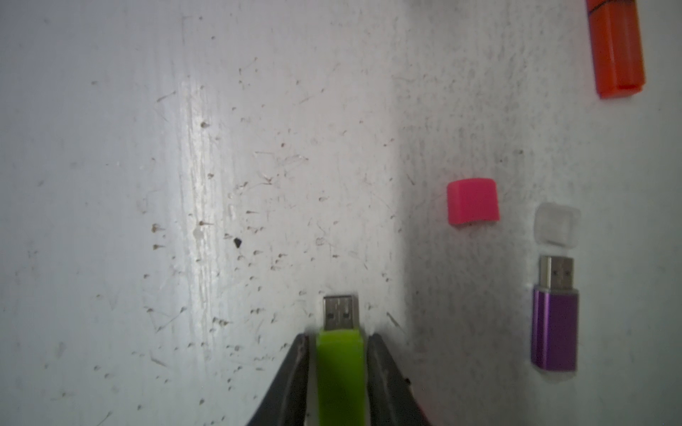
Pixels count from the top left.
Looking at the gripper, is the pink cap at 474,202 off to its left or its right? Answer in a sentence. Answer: Horizontally, the pink cap at 474,202 is offset from the gripper to the right.
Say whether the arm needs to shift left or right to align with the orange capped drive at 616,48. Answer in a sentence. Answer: From the hand's current position, the orange capped drive at 616,48 is to the right.
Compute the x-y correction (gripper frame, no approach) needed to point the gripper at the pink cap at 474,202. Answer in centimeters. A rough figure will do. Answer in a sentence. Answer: The sideways and vertical offset from the gripper's axis to the pink cap at 474,202 is 5 centimeters right and 5 centimeters up.
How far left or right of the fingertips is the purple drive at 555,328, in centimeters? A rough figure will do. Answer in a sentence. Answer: Measured sideways from the fingers, the position of the purple drive at 555,328 is 9 centimeters right.
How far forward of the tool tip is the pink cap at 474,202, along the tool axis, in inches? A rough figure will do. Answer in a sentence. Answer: In the pointing direction, the distance still to close between the jaws and the pink cap at 474,202 is 1 inch.
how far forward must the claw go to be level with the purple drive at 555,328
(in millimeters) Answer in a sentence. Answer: For the fingertips to be even with the purple drive at 555,328, the arm must advance 7 millimeters.
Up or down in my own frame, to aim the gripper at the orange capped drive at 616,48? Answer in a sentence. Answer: In the end effector's frame, the vertical direction toward the orange capped drive at 616,48 is up.
